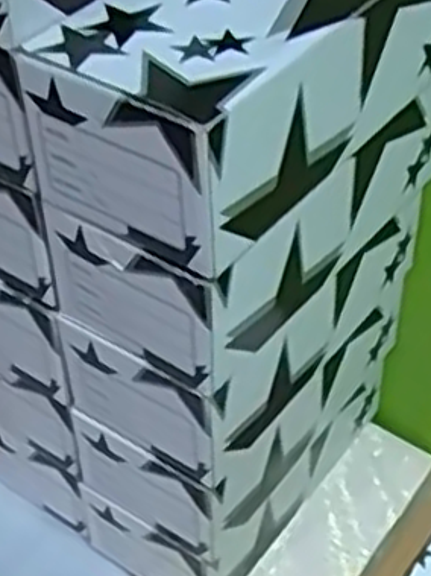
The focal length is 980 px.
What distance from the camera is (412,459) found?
87.8cm

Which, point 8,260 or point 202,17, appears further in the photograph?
point 8,260

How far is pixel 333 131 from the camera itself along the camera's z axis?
0.539 m

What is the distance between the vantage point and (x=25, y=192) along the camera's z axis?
56.0 cm

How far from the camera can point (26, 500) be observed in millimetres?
842

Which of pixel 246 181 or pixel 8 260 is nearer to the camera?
pixel 246 181

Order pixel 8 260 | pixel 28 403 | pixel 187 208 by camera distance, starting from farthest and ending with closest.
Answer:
1. pixel 28 403
2. pixel 8 260
3. pixel 187 208

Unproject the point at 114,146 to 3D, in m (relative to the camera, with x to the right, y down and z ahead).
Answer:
(-0.050, -0.070, 0.486)

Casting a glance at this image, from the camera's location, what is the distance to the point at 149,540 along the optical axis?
0.729 meters

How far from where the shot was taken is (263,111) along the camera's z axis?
0.472 metres

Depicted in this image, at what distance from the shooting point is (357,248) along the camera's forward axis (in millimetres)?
648

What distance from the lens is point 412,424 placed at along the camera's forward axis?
2.929 ft

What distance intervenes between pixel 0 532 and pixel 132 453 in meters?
0.220

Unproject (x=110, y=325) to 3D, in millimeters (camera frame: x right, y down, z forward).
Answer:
(-64, 23, 590)

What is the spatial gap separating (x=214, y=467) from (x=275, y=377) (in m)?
0.070

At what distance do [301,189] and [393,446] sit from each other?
41.4 cm

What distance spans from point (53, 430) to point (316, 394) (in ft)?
0.665

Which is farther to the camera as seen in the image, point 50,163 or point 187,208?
point 50,163

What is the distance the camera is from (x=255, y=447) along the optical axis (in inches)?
26.25

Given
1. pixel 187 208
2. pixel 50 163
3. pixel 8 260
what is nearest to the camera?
pixel 187 208

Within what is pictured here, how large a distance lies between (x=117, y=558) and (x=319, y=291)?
0.321 m

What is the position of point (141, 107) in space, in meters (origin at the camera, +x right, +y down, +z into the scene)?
(-0.034, -0.083, 0.454)

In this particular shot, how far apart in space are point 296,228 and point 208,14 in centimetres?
12.9
